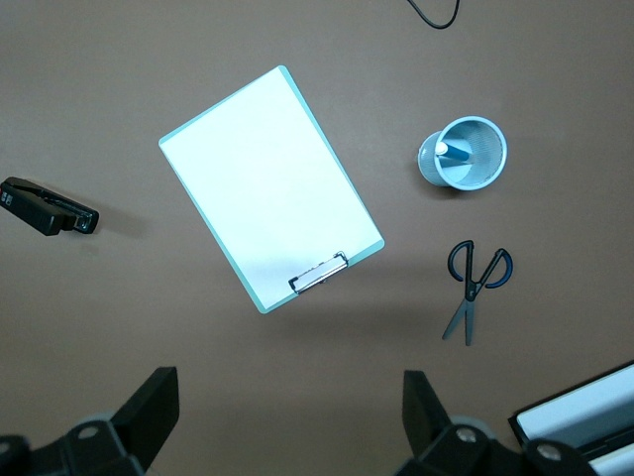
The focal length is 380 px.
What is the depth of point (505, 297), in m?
0.59
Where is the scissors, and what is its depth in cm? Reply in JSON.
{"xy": [472, 287], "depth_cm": 58.2}
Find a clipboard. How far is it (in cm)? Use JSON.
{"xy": [254, 161], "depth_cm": 57.2}
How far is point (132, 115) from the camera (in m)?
0.57
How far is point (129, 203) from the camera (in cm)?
58.6
